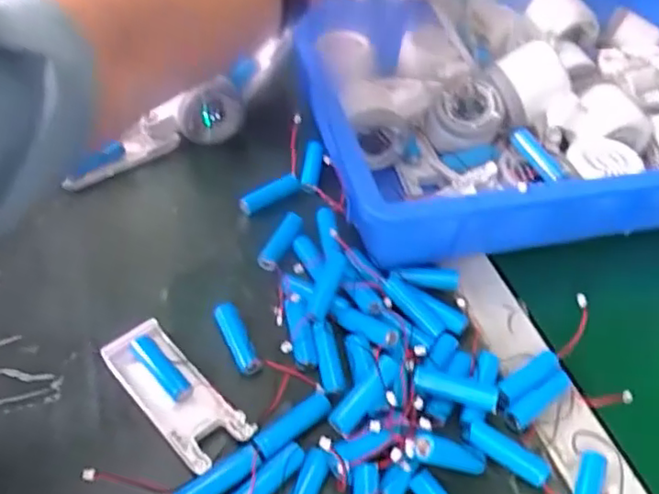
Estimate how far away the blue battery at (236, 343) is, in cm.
40.7
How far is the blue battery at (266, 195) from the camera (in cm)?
49.7
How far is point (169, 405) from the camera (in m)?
0.367
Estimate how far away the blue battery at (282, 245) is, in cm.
46.6
